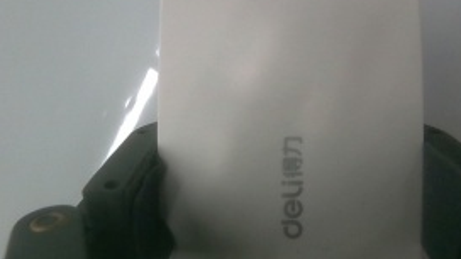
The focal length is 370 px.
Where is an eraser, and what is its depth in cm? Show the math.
Location: (288, 124)
Opposite edges: (158, 123), (422, 123)
Apparent size = 422 - 158 = 264 px
Physical size ~ 5.9 cm
Distance from the camera = focal length * physical size / apparent size = 370 * 5.9 / 264 = 8.3 cm
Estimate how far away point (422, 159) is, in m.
0.08
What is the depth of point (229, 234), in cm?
8.1
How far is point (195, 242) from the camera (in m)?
0.08
